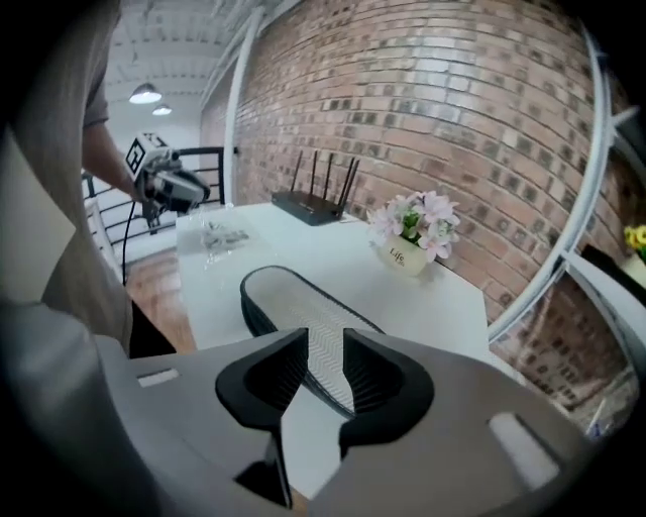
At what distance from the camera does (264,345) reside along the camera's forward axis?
76 mm

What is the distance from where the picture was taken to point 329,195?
2.311 feet

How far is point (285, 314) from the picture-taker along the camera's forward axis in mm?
211

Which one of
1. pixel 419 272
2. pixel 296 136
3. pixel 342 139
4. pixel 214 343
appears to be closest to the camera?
pixel 214 343

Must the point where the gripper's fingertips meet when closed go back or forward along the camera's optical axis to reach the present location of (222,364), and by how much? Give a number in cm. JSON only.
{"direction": "back", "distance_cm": 5.4}

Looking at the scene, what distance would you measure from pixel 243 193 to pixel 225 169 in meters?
0.312

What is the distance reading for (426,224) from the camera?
0.267 meters

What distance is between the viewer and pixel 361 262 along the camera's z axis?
36.6cm

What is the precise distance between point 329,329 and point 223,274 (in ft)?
0.679

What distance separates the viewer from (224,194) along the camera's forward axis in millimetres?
1415

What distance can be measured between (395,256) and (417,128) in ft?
1.406

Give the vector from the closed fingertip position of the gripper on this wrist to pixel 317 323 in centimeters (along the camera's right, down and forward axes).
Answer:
(-0.2, 5.3, 10.5)

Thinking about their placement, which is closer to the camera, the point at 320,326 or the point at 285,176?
the point at 320,326

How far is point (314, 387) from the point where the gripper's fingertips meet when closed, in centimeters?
10.6

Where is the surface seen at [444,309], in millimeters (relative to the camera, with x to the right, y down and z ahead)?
(268, 130, 276)

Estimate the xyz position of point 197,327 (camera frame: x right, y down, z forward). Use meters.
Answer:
(-0.169, 0.103, 0.157)

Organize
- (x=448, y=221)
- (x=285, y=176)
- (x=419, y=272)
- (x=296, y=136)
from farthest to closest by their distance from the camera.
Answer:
(x=285, y=176) → (x=296, y=136) → (x=419, y=272) → (x=448, y=221)

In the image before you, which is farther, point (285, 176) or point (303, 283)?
point (285, 176)

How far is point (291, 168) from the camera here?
33.26 inches

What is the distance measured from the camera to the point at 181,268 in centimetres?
22.8

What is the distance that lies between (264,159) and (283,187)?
1.131ft

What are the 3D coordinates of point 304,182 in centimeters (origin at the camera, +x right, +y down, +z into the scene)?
(-10.8, -38.0, 80.0)

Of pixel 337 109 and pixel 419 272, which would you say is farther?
pixel 337 109

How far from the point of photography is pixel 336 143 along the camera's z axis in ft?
1.946

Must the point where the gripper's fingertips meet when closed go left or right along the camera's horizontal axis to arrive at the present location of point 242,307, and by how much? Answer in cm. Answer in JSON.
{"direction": "left", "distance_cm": 11.3}

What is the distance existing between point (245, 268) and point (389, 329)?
276 millimetres

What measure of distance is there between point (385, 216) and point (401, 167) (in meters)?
0.285
